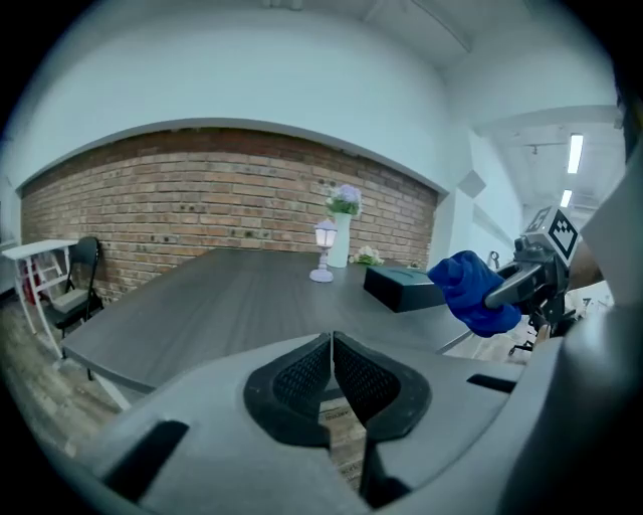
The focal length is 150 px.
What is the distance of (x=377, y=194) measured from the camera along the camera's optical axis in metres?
0.987

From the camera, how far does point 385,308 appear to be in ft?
1.079

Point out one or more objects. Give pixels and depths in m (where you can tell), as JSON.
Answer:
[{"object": "dark teal box", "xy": [404, 287], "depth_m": 0.298}, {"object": "blue cloth", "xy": [474, 291]}]

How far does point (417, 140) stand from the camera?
856 millimetres

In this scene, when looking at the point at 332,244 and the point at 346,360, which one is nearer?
the point at 346,360

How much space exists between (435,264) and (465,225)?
49.6 centimetres

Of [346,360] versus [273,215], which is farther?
[273,215]

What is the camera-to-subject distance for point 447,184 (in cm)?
103.1

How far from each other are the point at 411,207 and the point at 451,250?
1.770 ft

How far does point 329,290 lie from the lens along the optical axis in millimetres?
403

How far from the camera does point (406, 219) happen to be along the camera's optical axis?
3.655 feet

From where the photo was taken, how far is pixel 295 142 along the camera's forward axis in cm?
75.5

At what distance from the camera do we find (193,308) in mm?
213

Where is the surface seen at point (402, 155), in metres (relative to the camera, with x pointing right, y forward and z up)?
(0.511, 0.838, 0.689)

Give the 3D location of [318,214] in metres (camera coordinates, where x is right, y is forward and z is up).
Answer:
(-0.040, 0.892, 0.263)

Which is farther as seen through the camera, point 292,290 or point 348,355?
point 292,290

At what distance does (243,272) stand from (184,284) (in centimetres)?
17.9

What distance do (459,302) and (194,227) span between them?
3.503 feet
